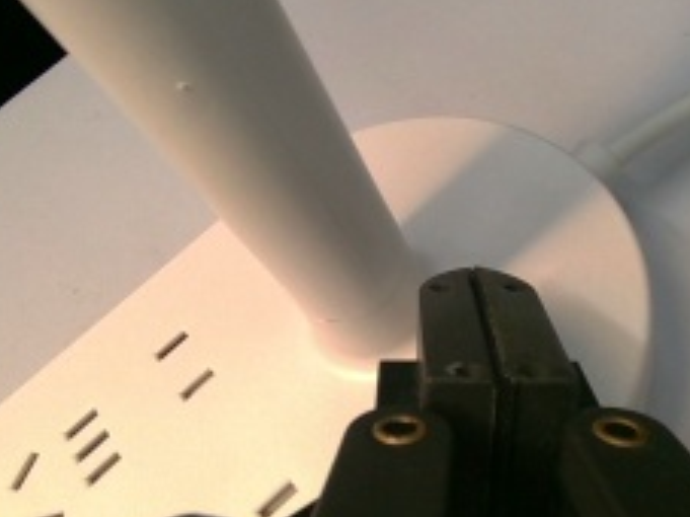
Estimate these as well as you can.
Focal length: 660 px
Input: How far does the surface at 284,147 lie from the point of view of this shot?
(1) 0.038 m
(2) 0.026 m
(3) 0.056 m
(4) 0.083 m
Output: (4) 0.083 m
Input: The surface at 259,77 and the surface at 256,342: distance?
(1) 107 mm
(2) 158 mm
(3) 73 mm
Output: (3) 73 mm
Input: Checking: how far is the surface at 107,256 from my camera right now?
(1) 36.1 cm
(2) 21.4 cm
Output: (2) 21.4 cm
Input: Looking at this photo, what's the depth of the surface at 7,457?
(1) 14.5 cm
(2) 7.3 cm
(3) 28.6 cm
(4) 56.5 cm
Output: (1) 14.5 cm
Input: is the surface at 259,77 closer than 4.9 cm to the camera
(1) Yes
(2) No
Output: (2) No
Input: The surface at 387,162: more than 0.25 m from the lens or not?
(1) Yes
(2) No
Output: (2) No
